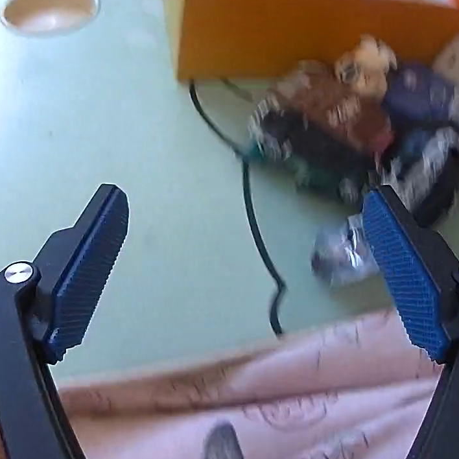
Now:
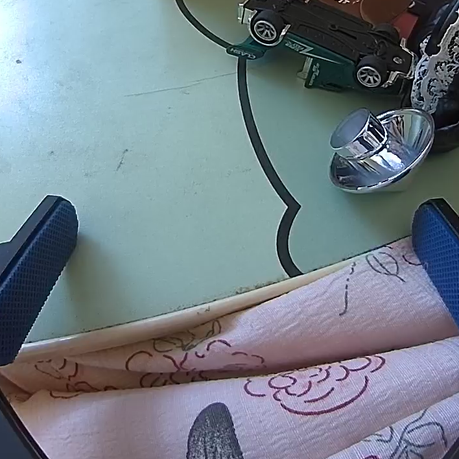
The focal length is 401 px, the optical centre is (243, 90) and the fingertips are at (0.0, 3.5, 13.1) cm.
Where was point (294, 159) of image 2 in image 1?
[285, 249]
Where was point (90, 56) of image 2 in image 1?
[115, 140]
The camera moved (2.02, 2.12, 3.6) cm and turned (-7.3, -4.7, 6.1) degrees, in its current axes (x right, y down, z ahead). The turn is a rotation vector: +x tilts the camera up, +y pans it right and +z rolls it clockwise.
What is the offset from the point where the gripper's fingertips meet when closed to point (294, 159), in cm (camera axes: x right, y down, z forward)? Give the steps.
Same point in image 1: (285, 249)
Lens distortion: noticeable, but triangulation still works here
With the camera's turn undone = (285, 249) rotated by (7.3, 4.7, -6.1) degrees = (330, 187)
Disparity in x = 330 − 294 = 36 px
Pixels from centre = 330 − 243 = 87 px
Depth = (focal length × move right − pixels from centre × move ahead) / disparity = (401 × 2.02 − 87 × 3.6) / 36 = (810.02 − 313.2) / 36 = 496.82 / 36 = 13.8 cm
Right of the camera = (x − centre x) × depth / focal length = (294 − 243) × 13.8 / 401 = 1.8 cm
Down from the camera = (y − centre y) × depth / focal length = (159 − 90) × 13.8 / 401 = 2.4 cm
From the fingertips = (right, down, depth) − fingertips = (1.8, 2.4, 13.8) − (0.0, 3.5, 13.1) = (1.8, -1.1, 0.7) cm
Would closing now pinch that exact spot? maybe
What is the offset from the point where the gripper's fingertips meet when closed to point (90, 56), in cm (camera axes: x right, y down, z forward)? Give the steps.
Same point in image 1: (115, 140)
Lens distortion: small
With the camera's turn undone = (115, 140) rotated by (7.3, 4.7, -6.1) degrees = (155, 99)
Disparity in x = 155 − 90 = 65 px
Pixels from centre = 155 − 243 = -88 px
Depth = (focal length × move right − pixels from centre × move ahead) / disparity = (401 × 2.02 − (-88) × 3.6) / 65 = (810.02 − (-316.8)) / 65 = 1126.82 / 65 = 17.3 cm
Right of the camera ≈ -7.0 cm
Down from the camera ≈ -1.5 cm
From the fingertips = (right, down, depth) − fingertips = (-7.0, -1.5, 17.3) − (0.0, 3.5, 13.1) = (-7.0, -5.0, 4.2) cm
Would closing now pinch that exact spot? no
